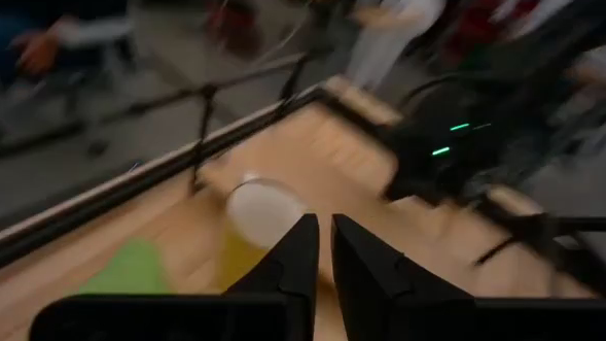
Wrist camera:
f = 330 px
What's the range from the camera to point (206, 44)? Tell me briefly.
Answer: 274 cm.
Kindly provide the distance between point (35, 146) and point (228, 105). Tell me briefly.
Answer: Straight line: 108 cm.
What is the depth separation between point (532, 239) and point (228, 105), the farther of the two? Tell me briefly.
Answer: Just about 152 cm.
Can you tell how far point (35, 146) is from the camera? Tell me briefly.
Answer: 142 cm.
In this picture, how far from the camera is point (471, 256)? Answer in a sentence.
Answer: It's about 60 cm away.
